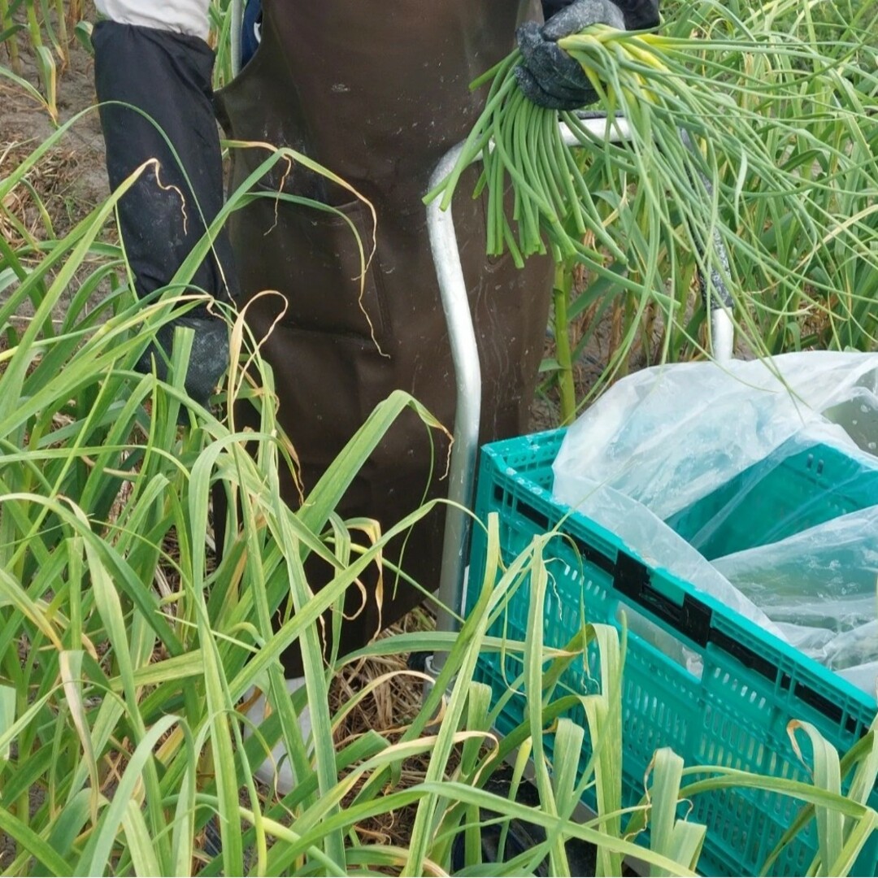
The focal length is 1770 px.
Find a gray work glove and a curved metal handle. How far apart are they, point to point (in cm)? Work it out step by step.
Gray work glove: pixel (198, 358), depth: about 208.8 cm
Curved metal handle: pixel (475, 382), depth: about 192.8 cm
Difference across the image: about 32.4 cm
Depth difference = 208.8 - 192.8 = 16.0 cm
Straight-line distance = sqrt(difference across the image^2 + depth difference^2) = sqrt(32.4^2 + 16.0^2) = 36.1 cm
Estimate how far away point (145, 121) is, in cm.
202.8
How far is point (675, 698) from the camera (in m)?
1.760
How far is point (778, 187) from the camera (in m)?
1.759
